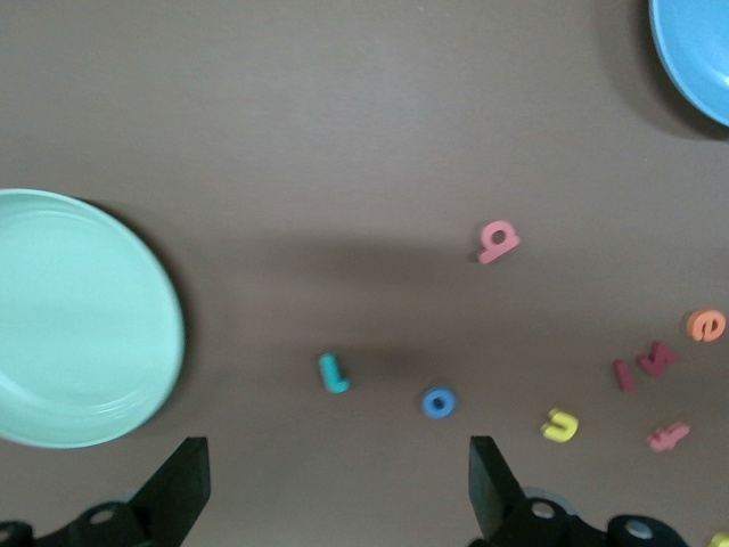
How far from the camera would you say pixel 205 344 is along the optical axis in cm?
35.1

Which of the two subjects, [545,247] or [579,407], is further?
[579,407]

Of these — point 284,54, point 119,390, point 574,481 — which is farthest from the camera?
point 574,481

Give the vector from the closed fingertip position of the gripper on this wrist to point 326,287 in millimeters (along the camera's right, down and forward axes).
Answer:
(-22, -55, 178)

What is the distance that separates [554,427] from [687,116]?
0.847ft

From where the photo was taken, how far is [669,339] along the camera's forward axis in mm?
355

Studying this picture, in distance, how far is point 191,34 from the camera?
0.299 m

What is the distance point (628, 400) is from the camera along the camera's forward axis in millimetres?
368

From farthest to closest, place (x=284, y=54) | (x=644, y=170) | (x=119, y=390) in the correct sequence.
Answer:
(x=119, y=390)
(x=644, y=170)
(x=284, y=54)

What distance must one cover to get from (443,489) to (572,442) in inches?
4.64

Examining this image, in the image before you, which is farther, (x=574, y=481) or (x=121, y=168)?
(x=574, y=481)

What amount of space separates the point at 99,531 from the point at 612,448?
400 millimetres

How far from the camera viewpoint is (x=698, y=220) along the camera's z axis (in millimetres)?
333

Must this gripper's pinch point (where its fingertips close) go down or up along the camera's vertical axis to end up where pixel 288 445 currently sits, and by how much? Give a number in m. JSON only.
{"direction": "down", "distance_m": 0.079}

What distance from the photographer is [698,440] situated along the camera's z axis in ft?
1.238

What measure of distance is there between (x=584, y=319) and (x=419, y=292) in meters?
0.135

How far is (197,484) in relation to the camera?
0.462 feet

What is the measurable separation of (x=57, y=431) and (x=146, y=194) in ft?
0.658

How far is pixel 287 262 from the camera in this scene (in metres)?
0.337

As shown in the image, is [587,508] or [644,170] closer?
[644,170]

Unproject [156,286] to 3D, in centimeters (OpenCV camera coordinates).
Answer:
(-15.9, 0.6, 33.1)

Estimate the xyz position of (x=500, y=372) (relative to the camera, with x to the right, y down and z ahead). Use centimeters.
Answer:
(10.8, 7.6, 36.0)

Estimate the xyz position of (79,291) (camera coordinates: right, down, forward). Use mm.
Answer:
(-221, 10, 335)

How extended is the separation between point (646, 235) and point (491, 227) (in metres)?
0.123

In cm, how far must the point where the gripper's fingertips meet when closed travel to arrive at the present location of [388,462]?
23.6

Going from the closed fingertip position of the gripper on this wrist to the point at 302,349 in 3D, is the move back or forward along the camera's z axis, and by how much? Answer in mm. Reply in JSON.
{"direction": "forward", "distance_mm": 189}

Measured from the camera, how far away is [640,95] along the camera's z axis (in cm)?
31.2
